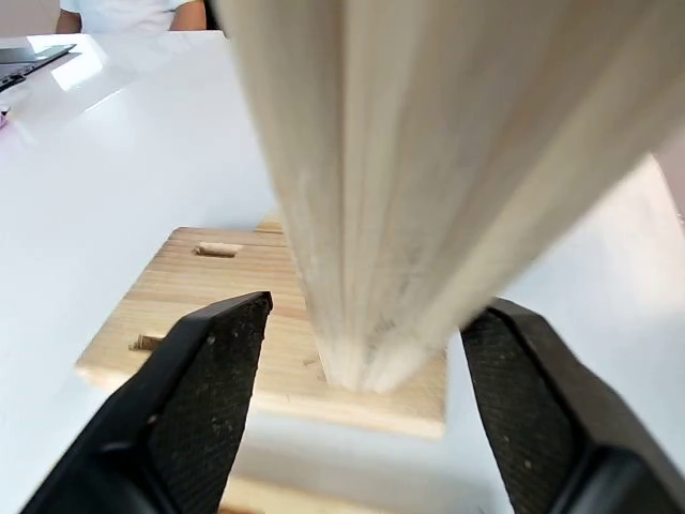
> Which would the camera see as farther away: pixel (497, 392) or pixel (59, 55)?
As for pixel (497, 392) and pixel (59, 55), the farther away is pixel (59, 55).
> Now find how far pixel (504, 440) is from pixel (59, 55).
From pixel (59, 55) to pixel (504, 440) it is 1099 millimeters.
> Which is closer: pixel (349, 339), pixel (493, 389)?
When pixel (349, 339) and pixel (493, 389) are compared by distance to the camera, the closer is pixel (493, 389).
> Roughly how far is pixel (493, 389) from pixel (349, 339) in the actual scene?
The distance separating pixel (493, 389) and pixel (349, 339) is roughly 41 millimeters.
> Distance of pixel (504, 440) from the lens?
Pixel (504, 440) sits 70 millimeters from the camera.
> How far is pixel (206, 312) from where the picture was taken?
The camera is separated from pixel (206, 312) by 78 millimeters.
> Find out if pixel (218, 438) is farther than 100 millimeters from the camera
no
